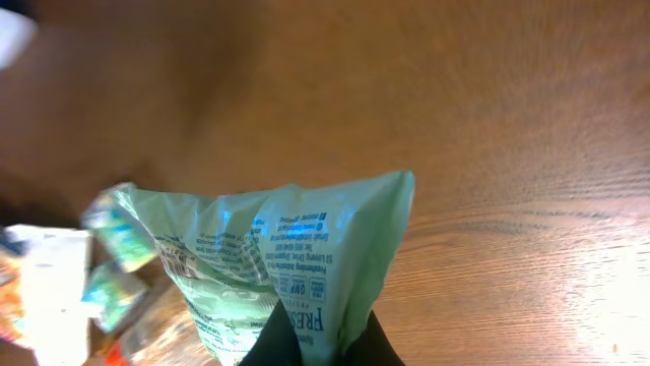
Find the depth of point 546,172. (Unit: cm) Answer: 21.6cm.
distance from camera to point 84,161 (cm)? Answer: 34.7cm.
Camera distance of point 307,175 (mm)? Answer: 270mm.
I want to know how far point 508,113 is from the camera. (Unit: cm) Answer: 21.4cm.
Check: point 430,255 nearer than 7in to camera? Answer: No.
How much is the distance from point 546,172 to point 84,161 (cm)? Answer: 42.2cm.
